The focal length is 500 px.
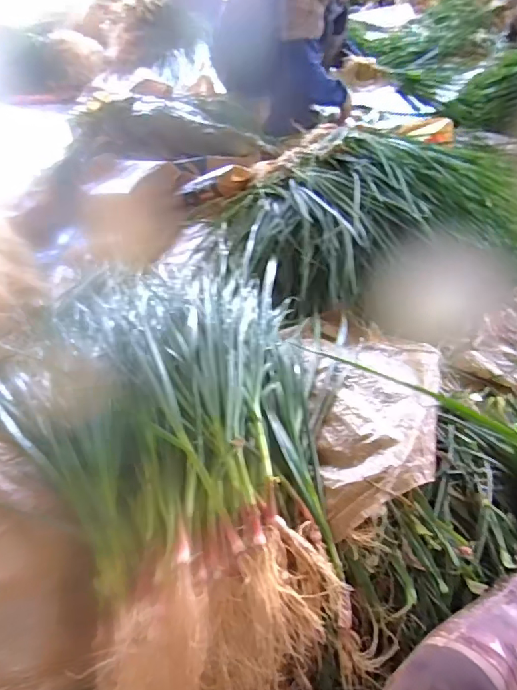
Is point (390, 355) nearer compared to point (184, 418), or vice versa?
point (184, 418)

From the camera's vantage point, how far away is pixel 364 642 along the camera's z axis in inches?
21.78

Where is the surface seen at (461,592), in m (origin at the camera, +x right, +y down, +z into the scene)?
(0.256, 0.313, 0.613)

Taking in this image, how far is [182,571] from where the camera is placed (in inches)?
20.71

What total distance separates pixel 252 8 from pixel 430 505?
1.905m

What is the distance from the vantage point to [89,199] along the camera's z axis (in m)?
1.341

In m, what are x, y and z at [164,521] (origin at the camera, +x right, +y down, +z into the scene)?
(-0.109, 0.206, 0.570)

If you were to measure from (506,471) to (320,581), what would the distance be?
0.329m

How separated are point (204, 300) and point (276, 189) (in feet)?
1.735

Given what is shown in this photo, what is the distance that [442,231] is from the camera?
1.131 m

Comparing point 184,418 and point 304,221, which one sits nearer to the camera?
point 184,418

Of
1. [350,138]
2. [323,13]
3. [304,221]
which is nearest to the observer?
[304,221]

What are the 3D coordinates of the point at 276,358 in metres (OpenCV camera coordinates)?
(0.030, 0.023, 0.814)

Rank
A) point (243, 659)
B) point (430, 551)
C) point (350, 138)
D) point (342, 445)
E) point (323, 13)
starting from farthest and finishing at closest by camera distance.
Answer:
point (323, 13) > point (350, 138) > point (342, 445) > point (430, 551) > point (243, 659)

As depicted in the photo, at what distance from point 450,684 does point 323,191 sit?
100.7 cm

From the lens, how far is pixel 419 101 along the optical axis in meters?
2.097

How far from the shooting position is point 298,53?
75.35 inches

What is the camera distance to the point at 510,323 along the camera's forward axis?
1155 millimetres

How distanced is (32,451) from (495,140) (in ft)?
6.409

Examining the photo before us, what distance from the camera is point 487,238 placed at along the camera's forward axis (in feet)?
3.981

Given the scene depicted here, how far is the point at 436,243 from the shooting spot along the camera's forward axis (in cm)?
112.2

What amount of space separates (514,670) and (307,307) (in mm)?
737

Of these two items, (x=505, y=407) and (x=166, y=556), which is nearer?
(x=166, y=556)
